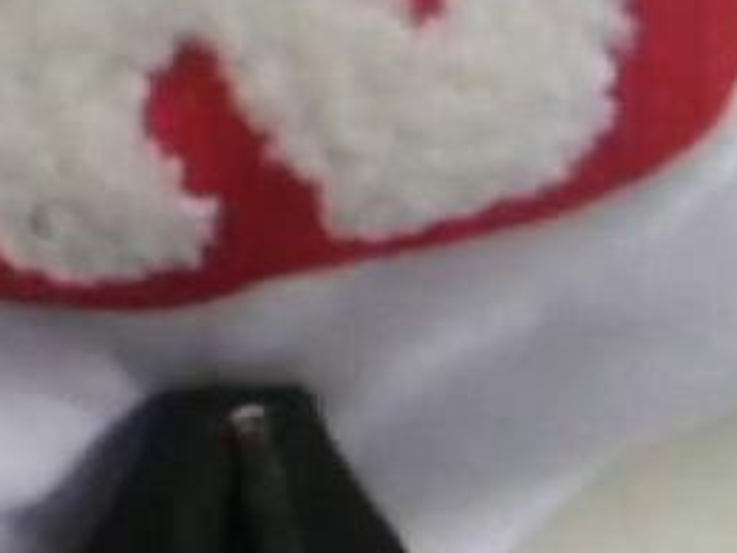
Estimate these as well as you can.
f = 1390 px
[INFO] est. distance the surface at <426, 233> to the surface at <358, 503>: 3 cm
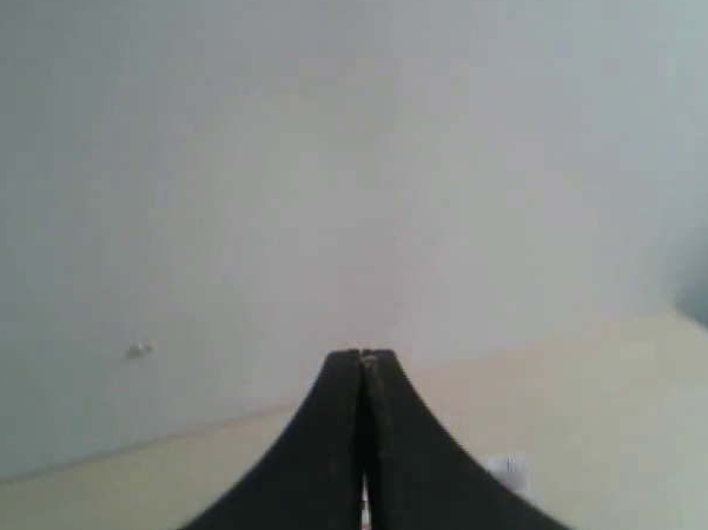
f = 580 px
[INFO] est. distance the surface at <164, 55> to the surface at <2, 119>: 13 cm
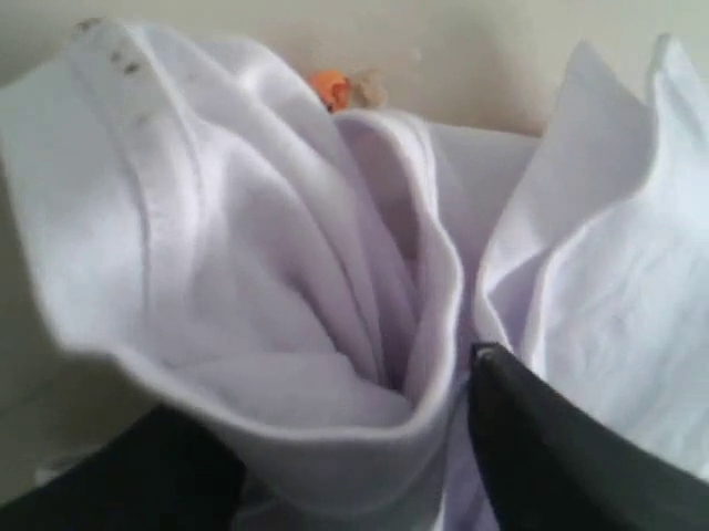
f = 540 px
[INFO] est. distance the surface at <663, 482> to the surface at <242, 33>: 12 cm
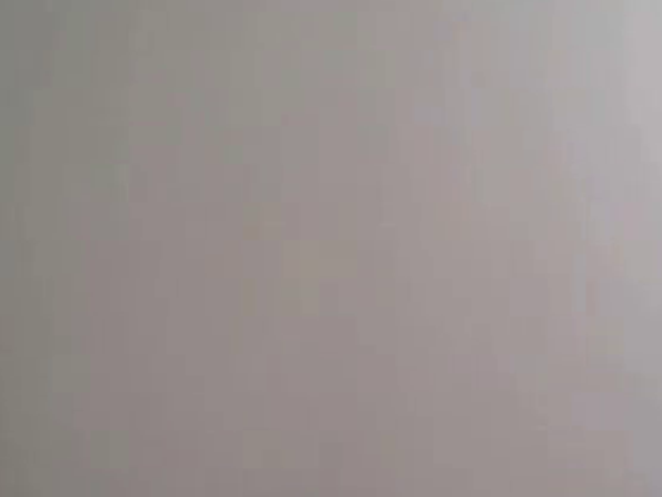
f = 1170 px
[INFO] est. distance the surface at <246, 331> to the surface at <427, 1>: 18 cm
